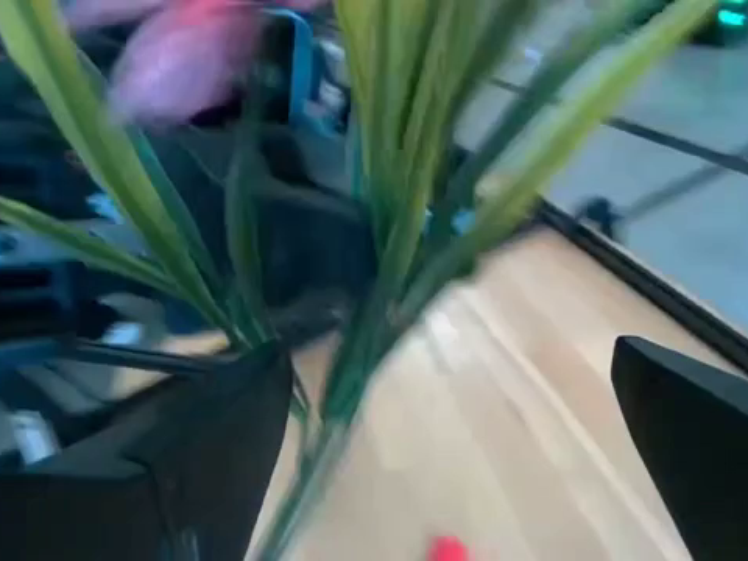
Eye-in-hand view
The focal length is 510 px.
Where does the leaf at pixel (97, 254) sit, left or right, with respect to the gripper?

left

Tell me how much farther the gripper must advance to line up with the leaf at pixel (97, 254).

4.1 centimeters

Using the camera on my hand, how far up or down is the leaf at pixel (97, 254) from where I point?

1.1 centimeters up

